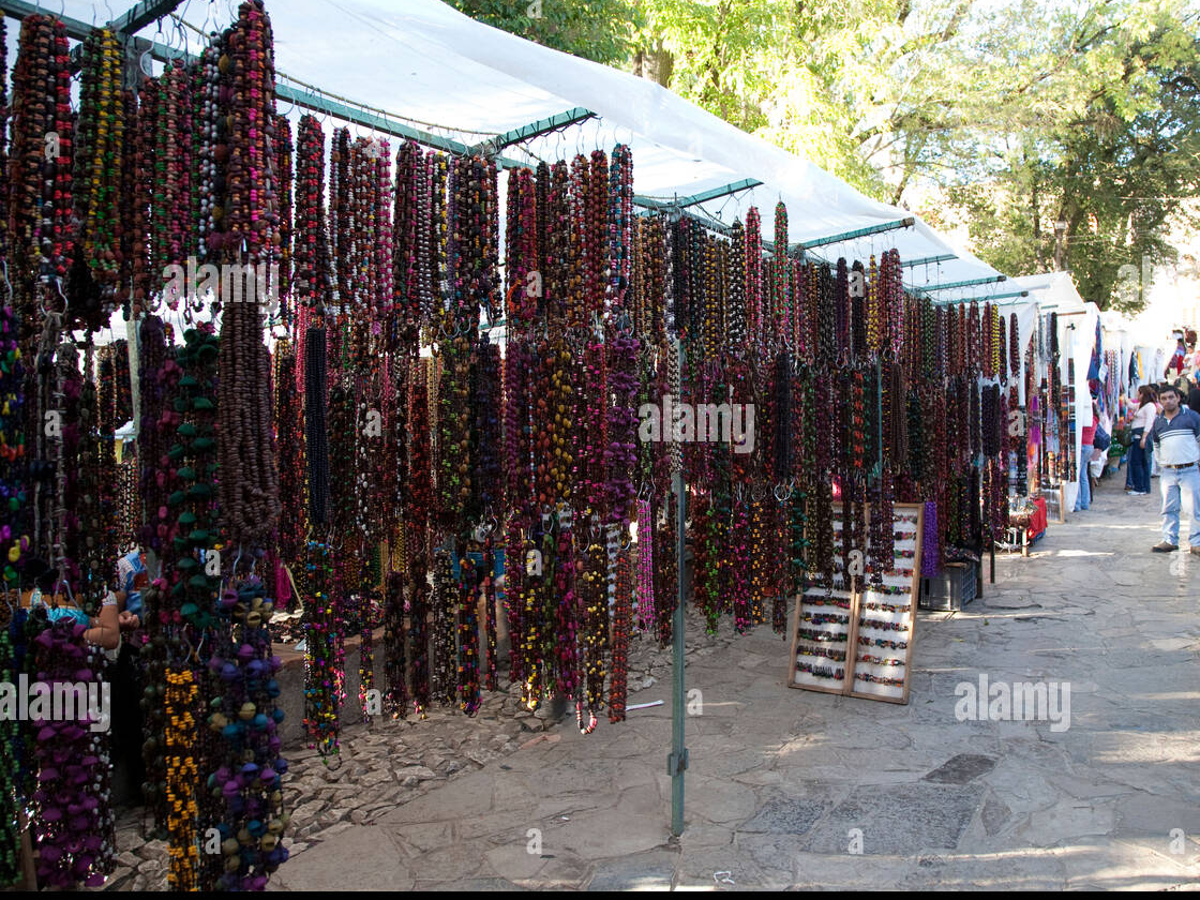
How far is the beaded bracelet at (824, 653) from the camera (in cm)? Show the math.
Edges: (797, 648), (845, 656)
True size ≈ 31.9 cm
Size in the image = √((845 - 797)² + (656 - 648)²) = 49 px
Focal length ≈ 860 px
Depth = focal length × true size / size in the image = 860 × 31.9 / 49 = 559.9 cm
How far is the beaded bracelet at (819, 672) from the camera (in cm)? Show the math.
Edges: (794, 667), (845, 673)
True size ≈ 33.3 cm
Size in the image = √((845 - 794)² + (673 - 667)²) = 51 px
Depth = focal length × true size / size in the image = 860 × 33.3 / 51 = 561.5 cm
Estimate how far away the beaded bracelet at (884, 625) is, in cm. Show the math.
Edges: (861, 621), (907, 629)
True size ≈ 30.2 cm
Size in the image = √((907 - 861)² + (629 - 621)²) = 47 px
Depth = focal length × true size / size in the image = 860 × 30.2 / 47 = 552.6 cm
